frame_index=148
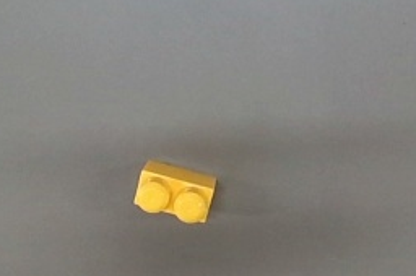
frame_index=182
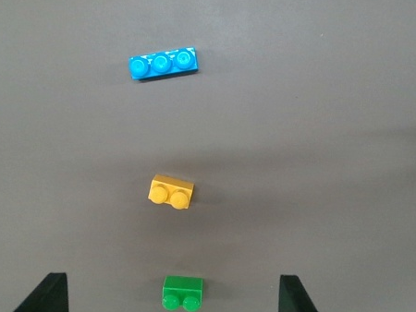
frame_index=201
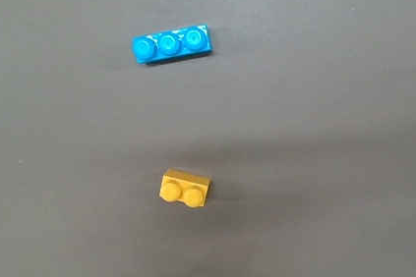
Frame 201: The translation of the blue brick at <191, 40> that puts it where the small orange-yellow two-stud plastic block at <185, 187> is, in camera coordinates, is 1.3cm left, 18.1cm down and 5.6cm forward.
